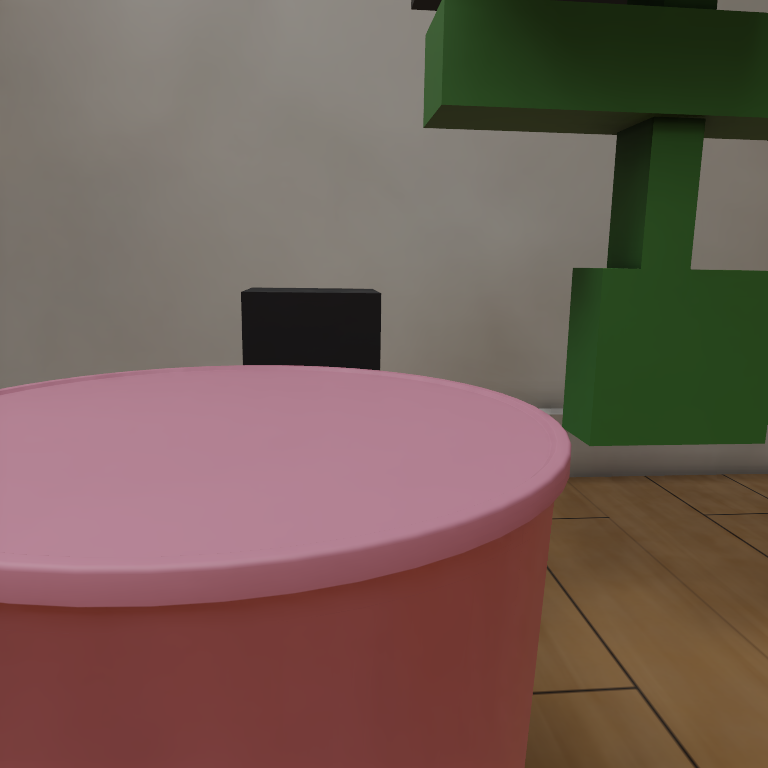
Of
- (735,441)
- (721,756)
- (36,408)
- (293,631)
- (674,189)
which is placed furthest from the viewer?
(735,441)

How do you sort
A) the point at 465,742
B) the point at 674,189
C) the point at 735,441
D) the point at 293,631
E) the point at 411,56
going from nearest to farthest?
the point at 293,631
the point at 465,742
the point at 674,189
the point at 735,441
the point at 411,56

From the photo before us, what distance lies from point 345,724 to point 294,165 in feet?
2.808

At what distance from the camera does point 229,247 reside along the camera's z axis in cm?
92.2

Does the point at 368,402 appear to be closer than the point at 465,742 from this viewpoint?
No

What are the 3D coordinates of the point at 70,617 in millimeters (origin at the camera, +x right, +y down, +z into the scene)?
(-67, 50, 138)

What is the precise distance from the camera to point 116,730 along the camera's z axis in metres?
0.145

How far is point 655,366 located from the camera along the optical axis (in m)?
0.509

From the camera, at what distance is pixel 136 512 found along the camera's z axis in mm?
165

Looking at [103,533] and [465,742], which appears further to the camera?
[465,742]

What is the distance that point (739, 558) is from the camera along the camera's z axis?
72.7 cm

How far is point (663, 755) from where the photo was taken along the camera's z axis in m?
0.432

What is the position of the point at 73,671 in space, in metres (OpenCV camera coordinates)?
(-0.068, 0.063, 0.141)

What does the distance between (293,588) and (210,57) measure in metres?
0.906

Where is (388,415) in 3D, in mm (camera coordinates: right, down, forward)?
(2, 13, 274)

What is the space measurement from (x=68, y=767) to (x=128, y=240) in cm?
86.1

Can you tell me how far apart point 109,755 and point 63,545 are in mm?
49

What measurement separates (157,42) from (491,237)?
52.9 centimetres

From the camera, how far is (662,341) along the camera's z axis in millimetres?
506

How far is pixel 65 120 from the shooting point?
870 millimetres

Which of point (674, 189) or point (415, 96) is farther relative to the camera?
point (415, 96)

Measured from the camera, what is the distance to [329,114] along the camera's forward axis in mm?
902

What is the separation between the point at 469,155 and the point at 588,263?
0.795ft
